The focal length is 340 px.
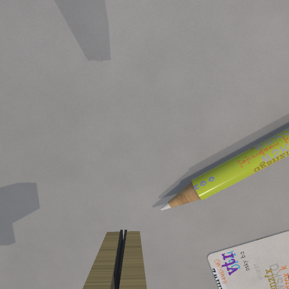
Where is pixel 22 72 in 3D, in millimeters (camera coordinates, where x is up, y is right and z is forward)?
(35, -60, 166)

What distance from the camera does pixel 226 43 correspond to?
159 mm

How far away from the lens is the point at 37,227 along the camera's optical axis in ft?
0.66

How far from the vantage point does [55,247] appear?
0.21 meters

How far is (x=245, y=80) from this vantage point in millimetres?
165

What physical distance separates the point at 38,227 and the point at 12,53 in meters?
0.10

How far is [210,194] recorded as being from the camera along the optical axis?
0.581ft

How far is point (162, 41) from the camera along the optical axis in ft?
0.52

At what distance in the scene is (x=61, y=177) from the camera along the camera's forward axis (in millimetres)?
188

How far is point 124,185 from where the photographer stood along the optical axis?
189 mm

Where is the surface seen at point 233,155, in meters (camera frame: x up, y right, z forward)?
(-0.006, 0.049, 0.181)

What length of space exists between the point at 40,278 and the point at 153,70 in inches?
5.88

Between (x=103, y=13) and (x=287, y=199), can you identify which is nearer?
(x=103, y=13)

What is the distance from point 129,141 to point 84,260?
0.09m

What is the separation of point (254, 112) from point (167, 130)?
0.150 feet

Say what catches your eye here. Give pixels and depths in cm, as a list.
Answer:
- marker (260, 156): 16.8 cm
